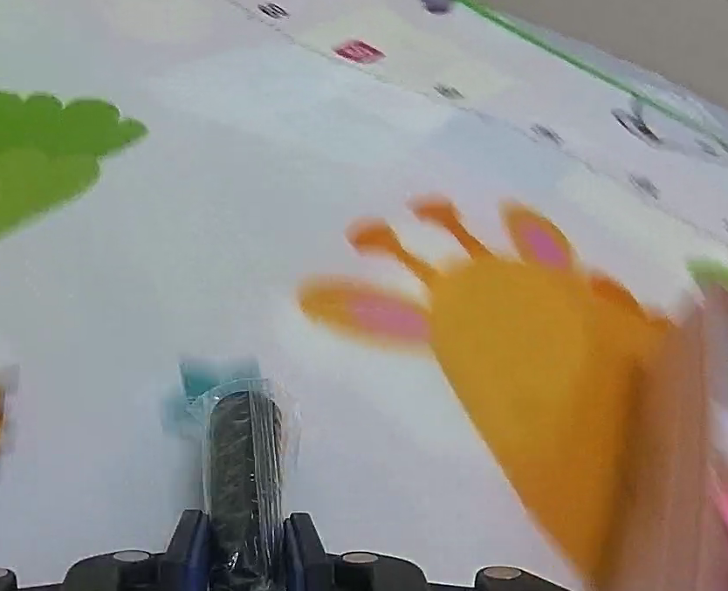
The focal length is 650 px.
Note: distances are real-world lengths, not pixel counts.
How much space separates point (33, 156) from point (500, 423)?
0.294 metres

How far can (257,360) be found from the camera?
0.259 m

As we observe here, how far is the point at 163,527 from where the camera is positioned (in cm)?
19.0

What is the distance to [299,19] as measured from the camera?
63.3 centimetres

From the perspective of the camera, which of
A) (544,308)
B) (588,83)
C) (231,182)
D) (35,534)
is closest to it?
(35,534)

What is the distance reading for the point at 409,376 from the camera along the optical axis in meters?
0.271

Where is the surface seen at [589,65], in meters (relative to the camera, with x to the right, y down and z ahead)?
(0.300, -0.299, 0.775)

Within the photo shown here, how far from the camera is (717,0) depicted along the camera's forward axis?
1593 mm

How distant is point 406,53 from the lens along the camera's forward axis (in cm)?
64.9

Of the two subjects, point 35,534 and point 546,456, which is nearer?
point 35,534

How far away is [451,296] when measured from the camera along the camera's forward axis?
1.046 feet

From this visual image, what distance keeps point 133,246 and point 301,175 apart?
123 mm

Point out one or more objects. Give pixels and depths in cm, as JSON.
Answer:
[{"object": "mat", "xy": [233, 176], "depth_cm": 37.3}, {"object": "box", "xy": [669, 413], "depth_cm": 24.0}, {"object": "black ribbed cylinder", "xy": [247, 465], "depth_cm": 14.5}]

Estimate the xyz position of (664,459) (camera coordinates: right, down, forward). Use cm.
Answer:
(11.6, 5.7, 22.2)

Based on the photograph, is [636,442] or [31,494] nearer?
[31,494]

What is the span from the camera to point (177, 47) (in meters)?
0.503

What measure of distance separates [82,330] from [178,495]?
0.090 m

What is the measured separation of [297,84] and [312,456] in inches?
14.54
